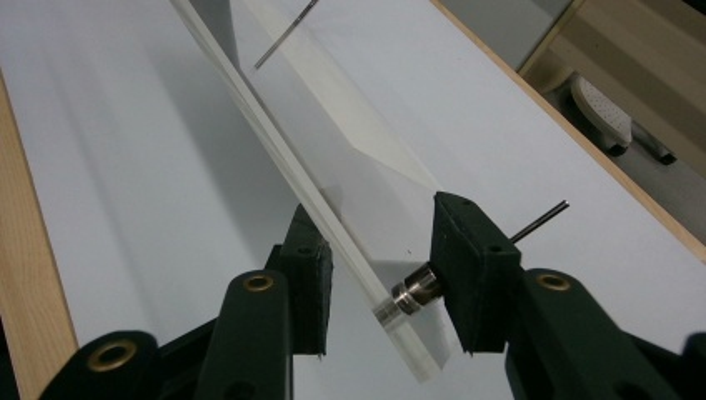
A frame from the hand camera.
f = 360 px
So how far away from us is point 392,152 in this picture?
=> Around 12.4in
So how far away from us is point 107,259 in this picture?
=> Around 7.9in
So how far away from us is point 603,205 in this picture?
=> Around 14.6in
